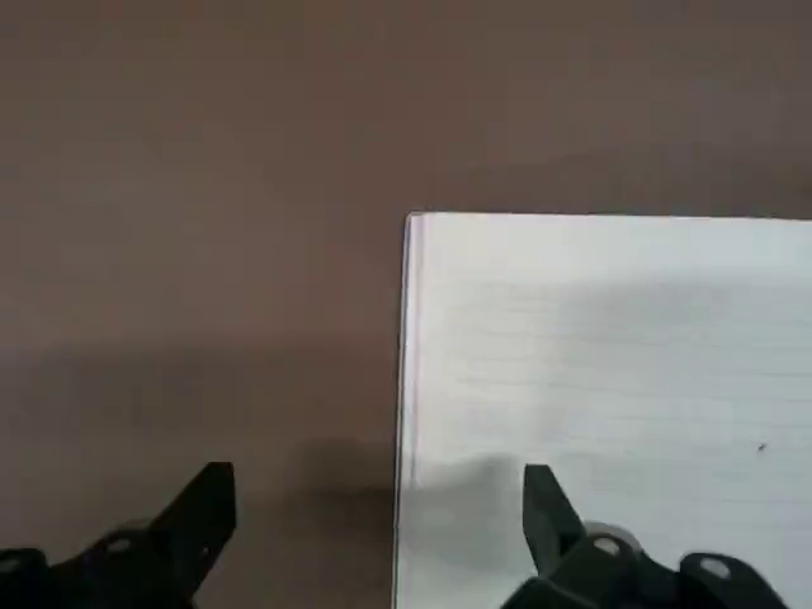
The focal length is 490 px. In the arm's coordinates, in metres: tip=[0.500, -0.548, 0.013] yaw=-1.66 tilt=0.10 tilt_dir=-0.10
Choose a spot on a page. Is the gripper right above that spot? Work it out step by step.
Page: pixel (609, 379)
Spot straight below the gripper: (386, 451)
Gap right in the image ≈ 0.077 m
Gap up in the image ≈ 0.026 m
Image right, in the arm's axes = (cos(yaw), sin(yaw)) = (cos(-1.66), sin(-1.66)) = (-0.089, -0.996)
Image up, in the arm's axes = (-sin(yaw), cos(yaw)) = (0.996, -0.089)
Move = gap right × image right + gap up × image up = 0.077 × (-0.089, -0.996) + 0.026 × (0.996, -0.089) = (0.019, -0.079) m
Goal = tip + move = (0.500, -0.548) + (0.019, -0.079) = (0.519, -0.627) m
Length of the move = √(0.019² + (-0.079)²) = 0.081 m
Lined up (within 0.02 m)? 0.081 ≥ 0.02, so no
